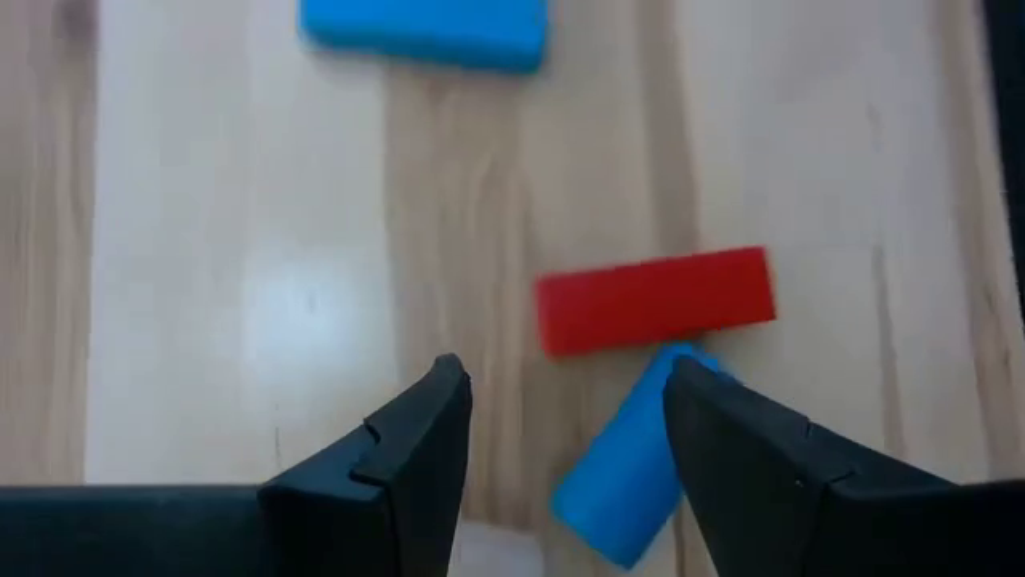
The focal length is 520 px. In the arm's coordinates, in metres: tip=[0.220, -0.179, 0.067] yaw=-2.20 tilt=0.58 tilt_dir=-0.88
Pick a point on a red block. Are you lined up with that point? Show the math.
Red block: pixel (667, 298)
Where the gripper would land: (520, 390)
Gap right in the image ≈ 0.043 m
Gap up in the image ≈ 0.028 m
Image right, in the arm's axes = (cos(yaw), sin(yaw)) = (cos(-2.20), sin(-2.20)) = (-0.589, -0.808)
Image up, in the arm's axes = (-sin(yaw), cos(yaw)) = (0.808, -0.589)
Move = gap right × image right + gap up × image up = 0.043 × (-0.589, -0.808) + 0.028 × (0.808, -0.589) = (-0.003, -0.051) m
Goal = tip + move = (0.220, -0.179) + (-0.003, -0.051) = (0.217, -0.230) m
Distance to move = √((-0.003)² + (-0.051)²) = 0.051 m
Lined up (within 0.02 m)? 0.051 ≥ 0.02, so no
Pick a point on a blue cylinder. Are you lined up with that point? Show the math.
Blue cylinder: pixel (620, 491)
Where the gripper would land: (520, 390)
Gap right in the image ≈ 0.024 m
Gap up in the image ≈ -0.027 m
Image right, in the arm's axes = (cos(yaw), sin(yaw)) = (cos(-2.20), sin(-2.20)) = (-0.589, -0.808)
Image up, in the arm's axes = (-sin(yaw), cos(yaw)) = (0.808, -0.589)
Move = gap right × image right + gap up × image up = 0.024 × (-0.589, -0.808) + (-0.027) × (0.808, -0.589) = (-0.036, -0.003) m
Goal = tip + move = (0.220, -0.179) + (-0.036, -0.003) = (0.184, -0.182) m
Distance to move = √((-0.036)² + (-0.003)²) = 0.036 m
Lined up (within 0.02 m)? 0.036 ≥ 0.02, so no
